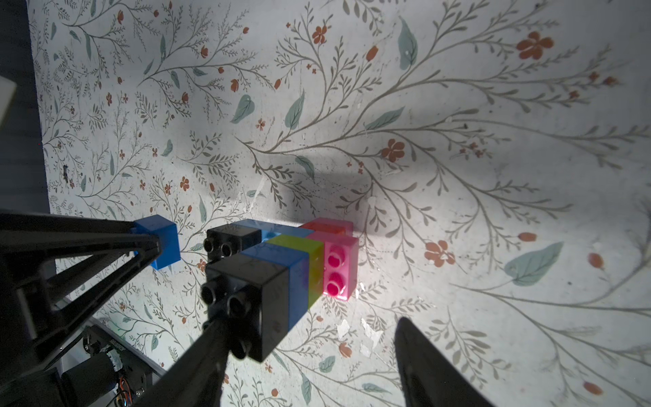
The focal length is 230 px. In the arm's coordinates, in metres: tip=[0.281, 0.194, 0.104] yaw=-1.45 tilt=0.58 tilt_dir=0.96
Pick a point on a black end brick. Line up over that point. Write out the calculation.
Black end brick: at (260, 296)
Where the gripper would land: (349, 285)
Gap right in the picture ≈ -0.017 m
Gap up in the picture ≈ 0.016 m, ignoring height (the point only appears below the landing spot because of the viewpoint)
Picture right, in the arm's axes = (cos(yaw), sin(yaw)) = (cos(-1.45), sin(-1.45)) = (0.121, -0.993)
Picture up, in the arm's axes = (-sin(yaw), cos(yaw)) = (0.993, 0.121)
Move = gap right * picture right + gap up * picture up = -0.017 * (0.121, -0.993) + 0.016 * (0.993, 0.121) = (0.014, 0.019) m
Goal = tip + move = (0.281, 0.194) + (0.014, 0.019) = (0.295, 0.213) m
Distance to move = sqrt(0.014^2 + 0.019^2) = 0.024 m
Lined up before the move (within 0.02 m)? 0.024 >= 0.02, so no
